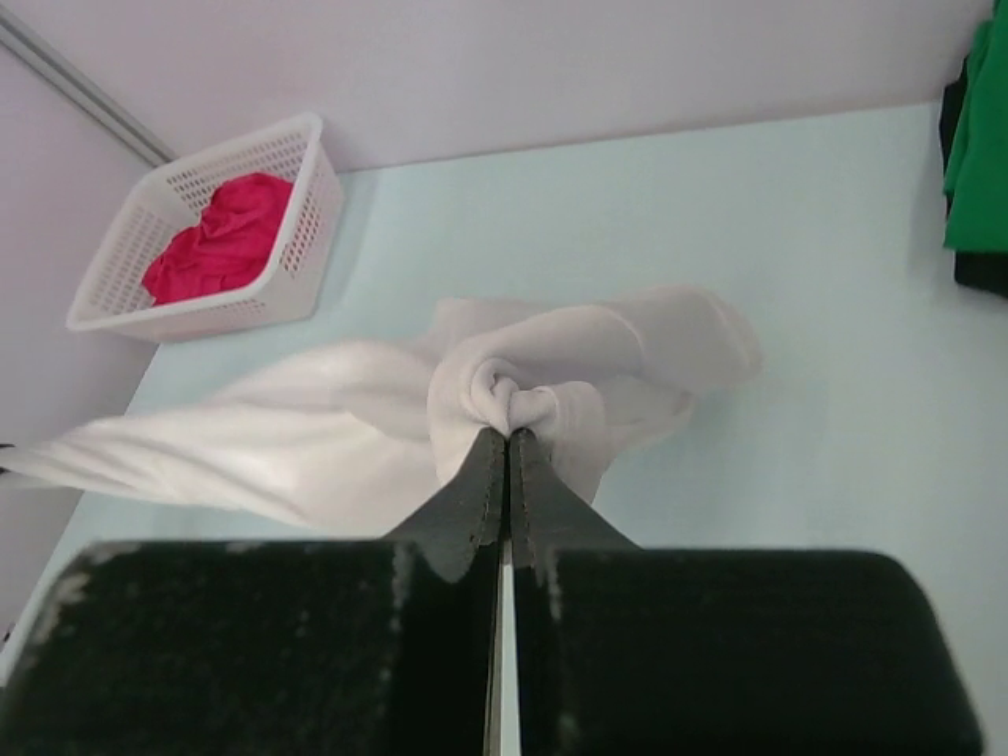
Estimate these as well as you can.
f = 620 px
**how wide the basket is? Tell me briefly.**
I'd say 357 mm.

**Next: the basket or the cloth at column 978, row 161, which is closer to the camera? Tell me briefly.**
The cloth, by the look of it.

